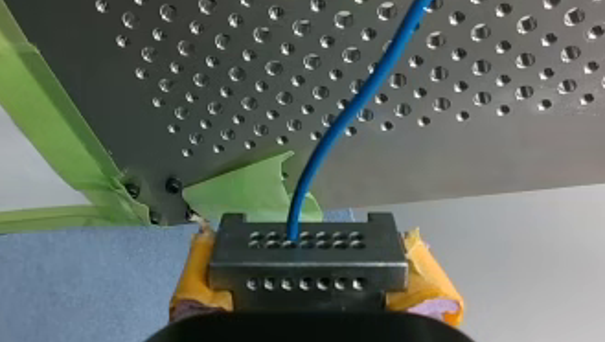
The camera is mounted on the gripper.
Input: How far away from the viewer does the point at 541,105 sit (cm)? Leave out the unit.
Output: 29.3
Input: depth of the point at 451,65
Use cm. Leave out the unit.
Output: 27.6
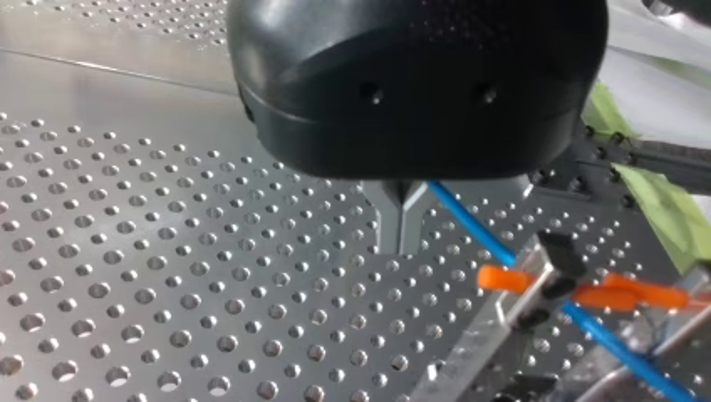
Input: How far away from the viewer does the clip seen at 587,292 sit (cm)? Leave out the unit.
Output: 7.2
Input: depth of the point at 193,178
Use cm. Leave out the unit.
Output: 29.5
